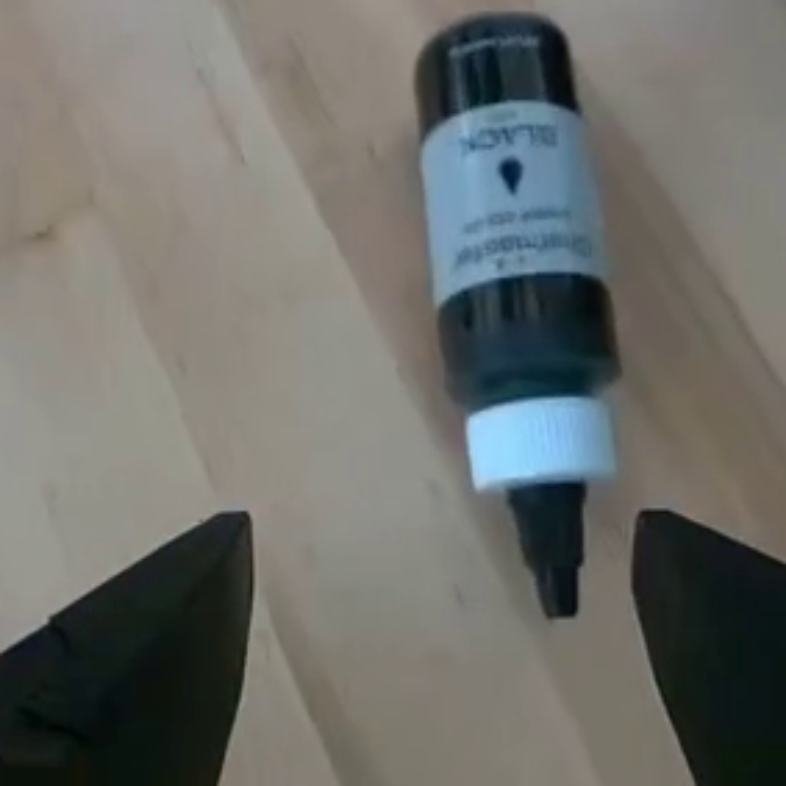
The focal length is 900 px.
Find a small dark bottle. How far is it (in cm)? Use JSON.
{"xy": [515, 226], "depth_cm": 17.1}
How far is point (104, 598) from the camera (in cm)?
8.0
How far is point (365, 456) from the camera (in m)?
0.19
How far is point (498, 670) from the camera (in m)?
0.18
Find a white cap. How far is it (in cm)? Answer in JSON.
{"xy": [540, 437], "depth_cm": 16.4}
